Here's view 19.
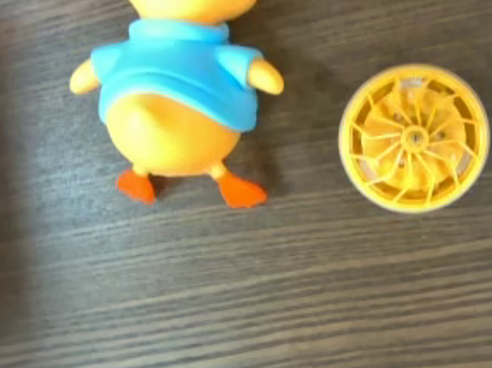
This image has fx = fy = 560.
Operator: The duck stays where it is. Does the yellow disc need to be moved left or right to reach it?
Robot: left
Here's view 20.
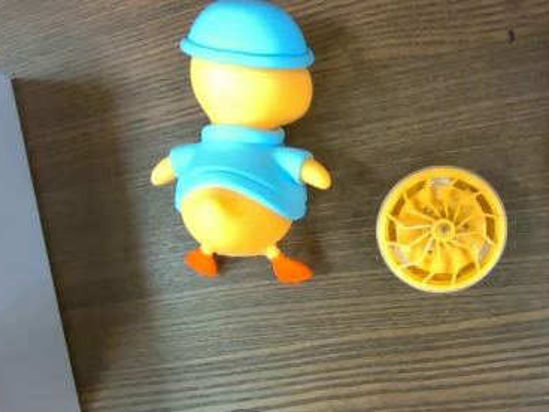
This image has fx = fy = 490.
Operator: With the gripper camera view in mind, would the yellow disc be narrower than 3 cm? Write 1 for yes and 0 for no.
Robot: 0
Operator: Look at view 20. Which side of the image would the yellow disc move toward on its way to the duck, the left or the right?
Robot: left
